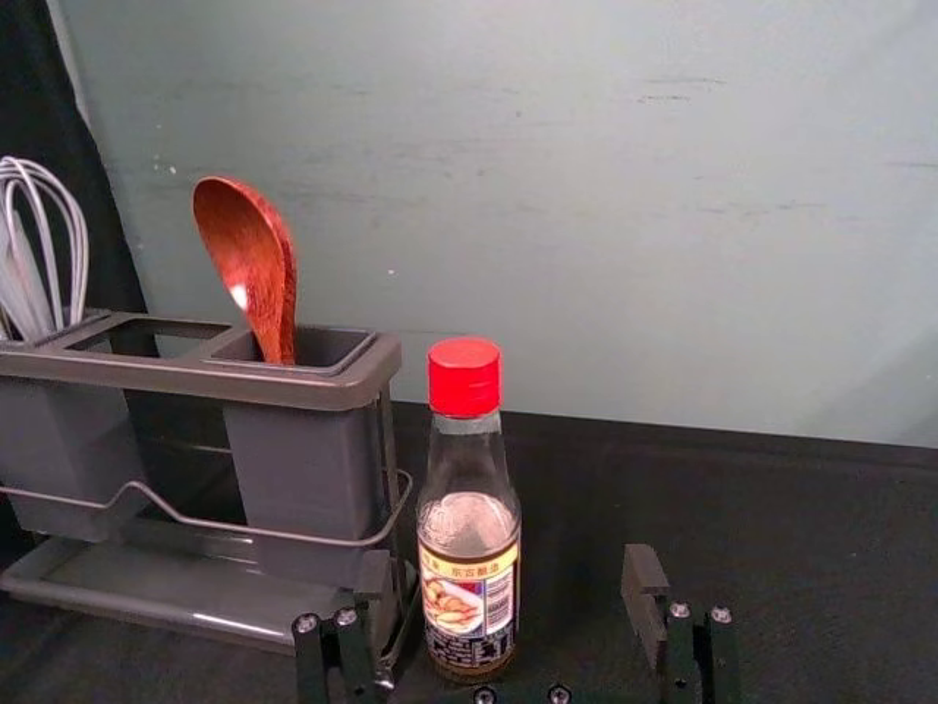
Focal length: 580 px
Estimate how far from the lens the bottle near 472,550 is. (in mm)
about 240 mm
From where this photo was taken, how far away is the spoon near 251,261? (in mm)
about 268 mm
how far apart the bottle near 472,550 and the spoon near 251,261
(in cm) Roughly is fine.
about 16 cm
